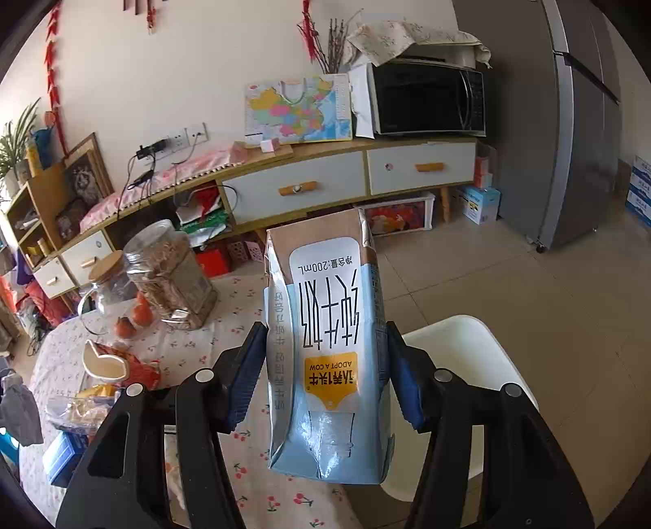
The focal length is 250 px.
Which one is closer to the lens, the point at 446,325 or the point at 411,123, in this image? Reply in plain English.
The point at 446,325, I think.
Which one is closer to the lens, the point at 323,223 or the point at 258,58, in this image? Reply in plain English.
The point at 323,223, I think.
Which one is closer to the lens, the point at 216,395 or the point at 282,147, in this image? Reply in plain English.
The point at 216,395, I think.
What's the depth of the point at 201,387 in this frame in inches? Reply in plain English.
2.6 inches.
